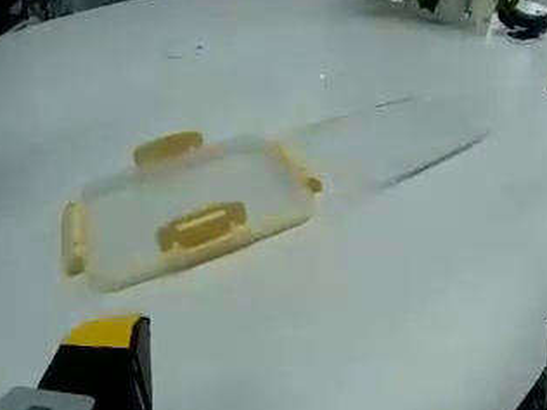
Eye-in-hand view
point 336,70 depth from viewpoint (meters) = 0.466
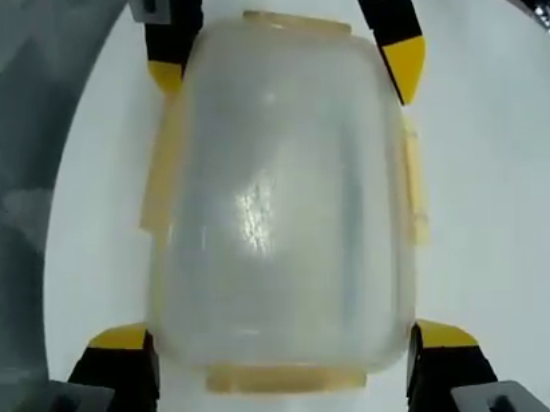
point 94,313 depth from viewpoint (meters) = 0.151
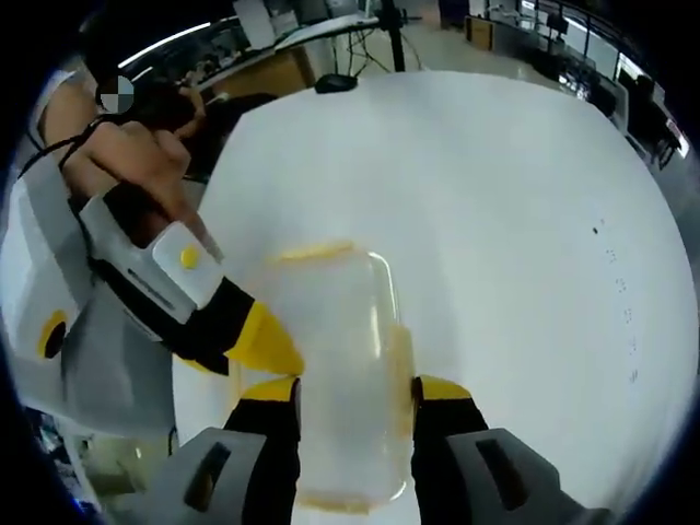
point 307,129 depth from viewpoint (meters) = 0.345
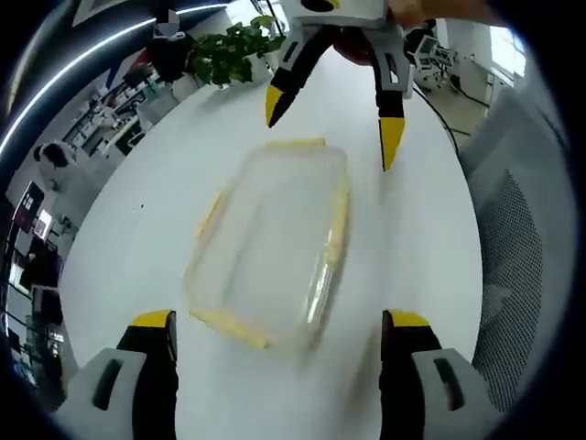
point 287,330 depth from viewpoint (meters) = 0.161
